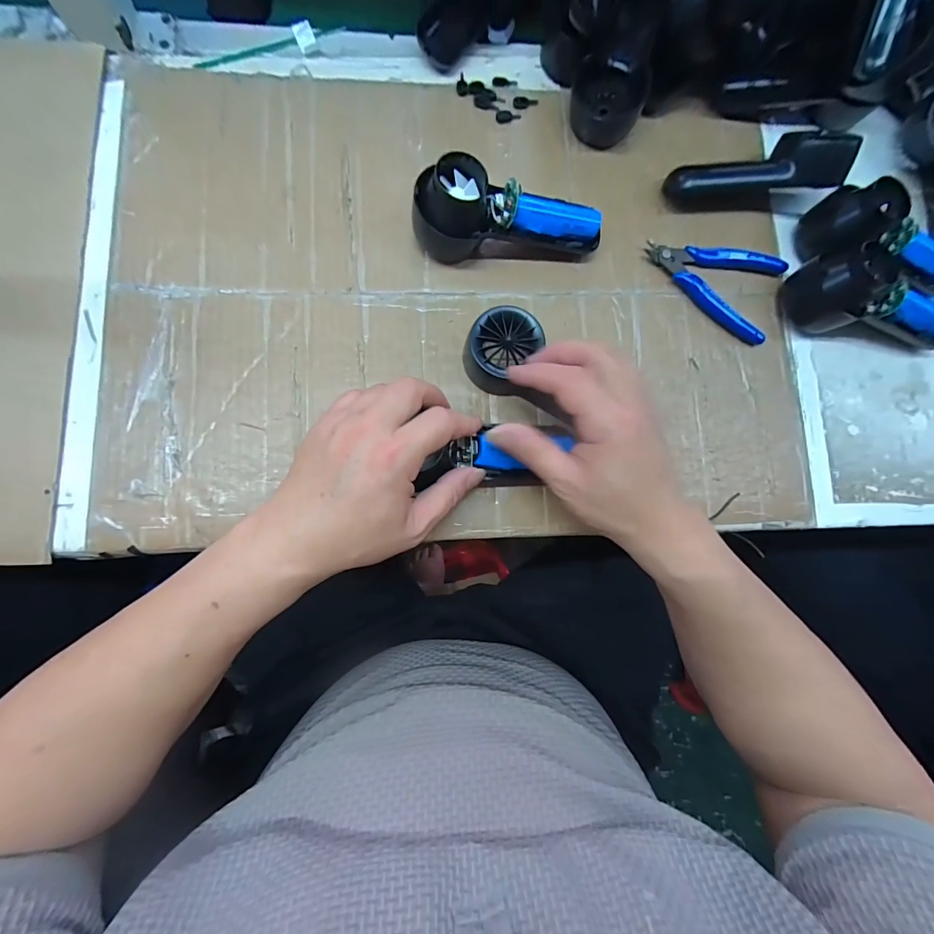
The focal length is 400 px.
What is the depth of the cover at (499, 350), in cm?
30.9
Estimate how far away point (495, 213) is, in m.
0.284
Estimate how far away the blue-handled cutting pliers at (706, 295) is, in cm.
34.0
